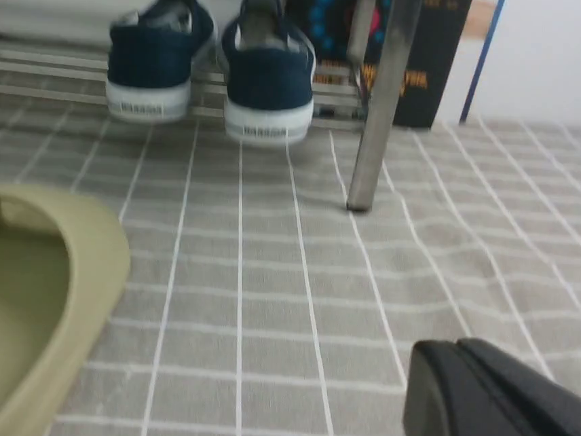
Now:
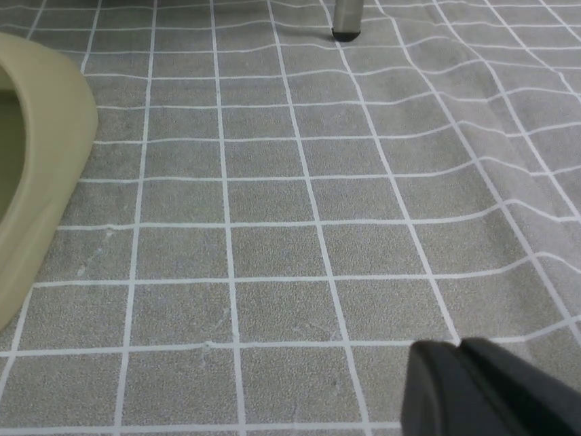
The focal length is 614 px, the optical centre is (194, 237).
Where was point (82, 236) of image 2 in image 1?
[104, 374]
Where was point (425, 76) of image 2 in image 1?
[429, 255]
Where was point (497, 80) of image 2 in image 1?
[496, 267]
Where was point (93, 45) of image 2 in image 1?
[132, 195]
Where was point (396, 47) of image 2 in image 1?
[404, 224]
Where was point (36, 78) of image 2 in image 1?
[83, 230]
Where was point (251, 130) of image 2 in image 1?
[267, 288]
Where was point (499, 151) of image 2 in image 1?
[495, 332]
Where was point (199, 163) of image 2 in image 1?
[217, 313]
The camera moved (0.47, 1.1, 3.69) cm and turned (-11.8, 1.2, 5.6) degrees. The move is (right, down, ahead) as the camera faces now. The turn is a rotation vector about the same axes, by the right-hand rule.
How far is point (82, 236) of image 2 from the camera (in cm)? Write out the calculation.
In image 1: (104, 374)
Lens distortion: small
With the camera's turn undone = (104, 374) rotated by (11.8, -1.2, -5.6) degrees = (101, 254)
Shift in x = 101 − 82 = 19 px
Pixels from centre = 101 − 194 = -93 px
Depth = (focal length × move right − pixels from centre × move ahead) ÷ shift = (614 × 0.47 − (-93) × 3.69) ÷ 19 = (288.58 − (-343.17)) ÷ 19 = 631.75 ÷ 19 = 33.2 cm
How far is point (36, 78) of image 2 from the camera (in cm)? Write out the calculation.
In image 1: (83, 230)
Lens distortion: small
With the camera's turn undone = (83, 230) rotated by (11.8, -1.2, -5.6) degrees = (61, 113)
Shift in y = 113 − 78 = 35 px
Pixels from centre = 113 − 237 = -124 px
Depth = (focal length × move down − pixels from centre × move ahead) ÷ shift = (614 × 1.1 − (-124) × 3.69) ÷ 35 = (675.4 − (-457.56)) ÷ 35 = 1132.96 ÷ 35 = 32.4 cm
